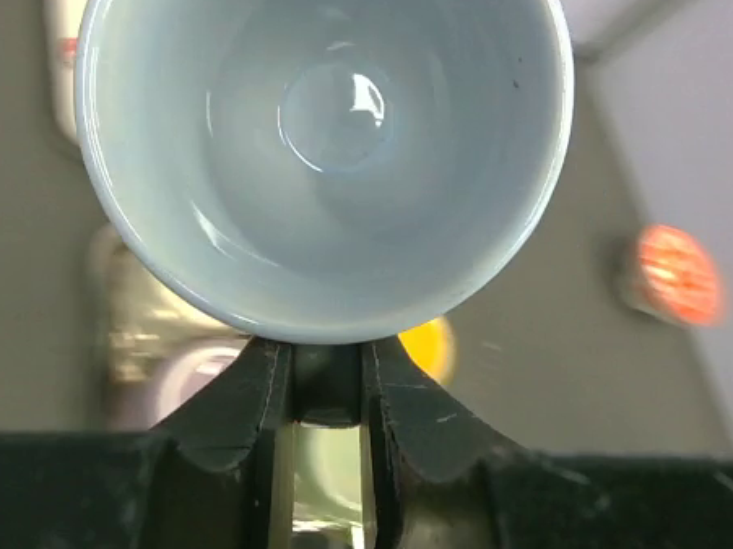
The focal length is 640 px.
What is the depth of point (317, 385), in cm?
11.9
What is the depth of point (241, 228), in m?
0.130
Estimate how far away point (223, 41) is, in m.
0.127
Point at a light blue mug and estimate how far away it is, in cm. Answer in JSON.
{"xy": [325, 62], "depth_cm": 13.6}
